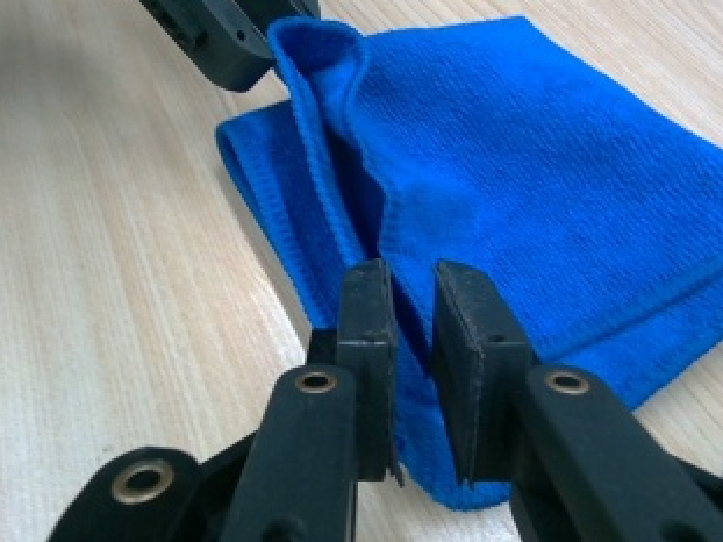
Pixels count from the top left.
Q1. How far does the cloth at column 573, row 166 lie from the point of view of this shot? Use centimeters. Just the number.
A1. 16.7

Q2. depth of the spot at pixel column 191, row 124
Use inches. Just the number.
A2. 8.2

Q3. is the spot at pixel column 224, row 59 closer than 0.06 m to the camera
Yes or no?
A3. No

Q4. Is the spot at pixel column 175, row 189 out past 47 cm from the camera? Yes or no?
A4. No

